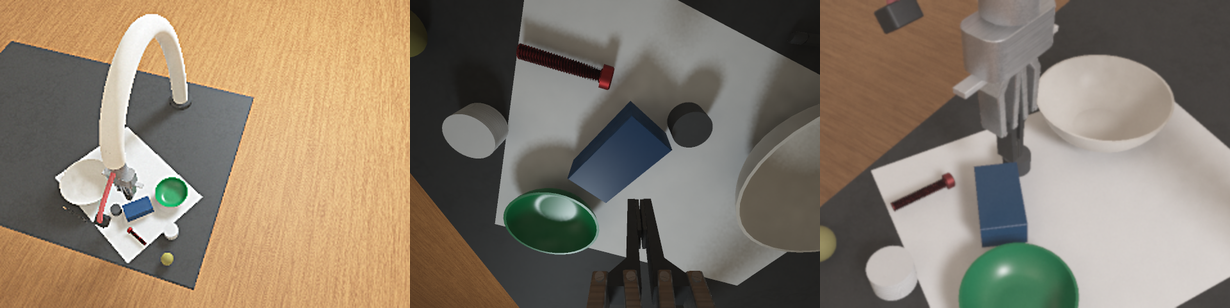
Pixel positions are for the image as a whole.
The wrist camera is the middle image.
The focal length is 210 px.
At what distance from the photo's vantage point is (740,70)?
176 millimetres

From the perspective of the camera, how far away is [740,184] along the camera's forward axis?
178 millimetres

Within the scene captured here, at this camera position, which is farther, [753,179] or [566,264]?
[566,264]

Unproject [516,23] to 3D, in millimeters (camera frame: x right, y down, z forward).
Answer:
(-75, -100, 161)

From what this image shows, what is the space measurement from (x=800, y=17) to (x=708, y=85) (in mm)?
74

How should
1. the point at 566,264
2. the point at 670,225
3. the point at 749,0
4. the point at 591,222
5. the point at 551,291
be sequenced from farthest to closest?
the point at 551,291
the point at 566,264
the point at 670,225
the point at 591,222
the point at 749,0

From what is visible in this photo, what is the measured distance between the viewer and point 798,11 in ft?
0.50

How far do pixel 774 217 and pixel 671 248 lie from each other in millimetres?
141

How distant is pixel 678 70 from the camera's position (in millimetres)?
177

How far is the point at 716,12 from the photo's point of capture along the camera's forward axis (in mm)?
154

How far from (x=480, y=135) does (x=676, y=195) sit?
0.21 metres

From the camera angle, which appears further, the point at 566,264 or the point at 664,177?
the point at 566,264

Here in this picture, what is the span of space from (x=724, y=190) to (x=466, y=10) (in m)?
0.30

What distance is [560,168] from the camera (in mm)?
237

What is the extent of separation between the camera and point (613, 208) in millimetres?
270

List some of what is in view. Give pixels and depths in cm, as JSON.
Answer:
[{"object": "bolt", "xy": [565, 65], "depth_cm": 16.4}, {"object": "bowl", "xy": [551, 222], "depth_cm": 28.0}, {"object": "cap", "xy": [689, 124], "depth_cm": 17.8}, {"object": "block", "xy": [619, 154], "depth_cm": 18.5}]

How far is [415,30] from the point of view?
5.80 inches

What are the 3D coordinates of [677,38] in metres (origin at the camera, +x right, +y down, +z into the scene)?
(0.048, -0.090, 0.164)
